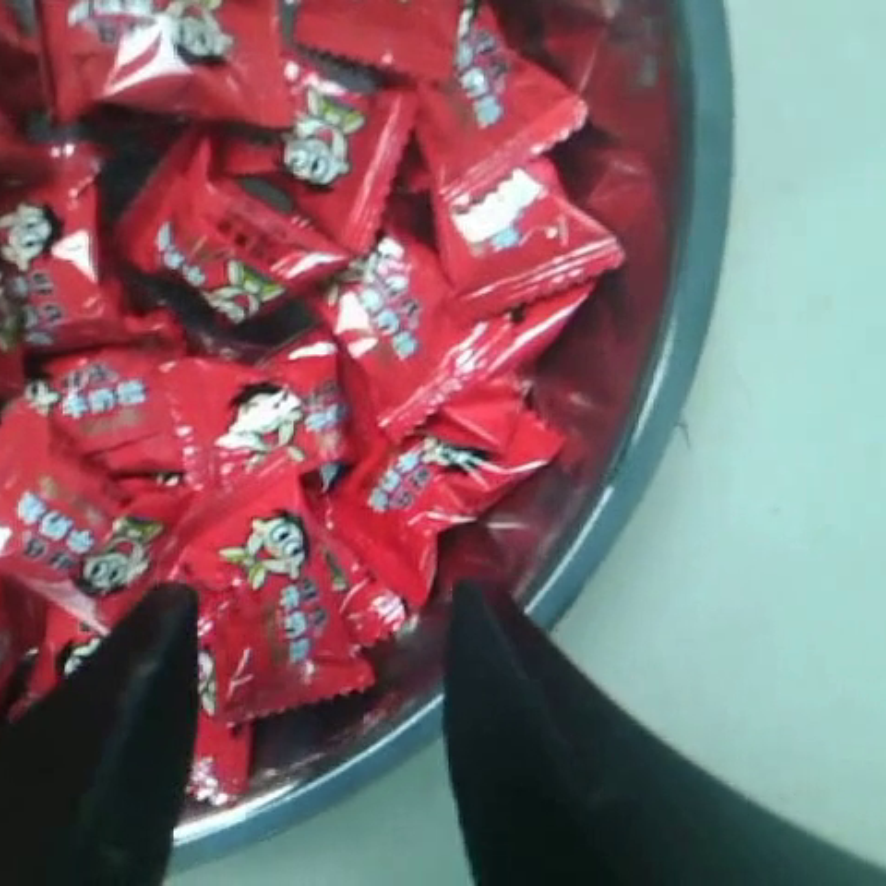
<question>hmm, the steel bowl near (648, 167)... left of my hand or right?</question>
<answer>It's right for the steel bowl near (648, 167).</answer>
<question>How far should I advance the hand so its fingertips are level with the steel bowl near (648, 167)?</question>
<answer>Approx. 5 cm.</answer>
